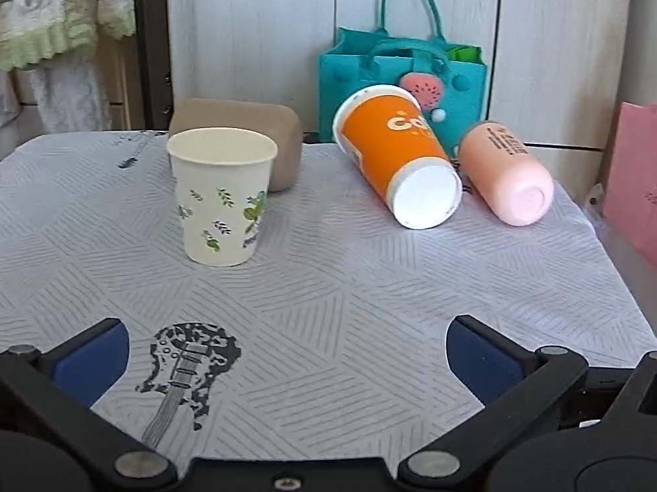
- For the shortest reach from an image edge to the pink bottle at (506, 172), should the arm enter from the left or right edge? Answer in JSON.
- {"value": "right"}
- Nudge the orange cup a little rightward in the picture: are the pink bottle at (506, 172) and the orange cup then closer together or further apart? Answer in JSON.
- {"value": "closer together"}
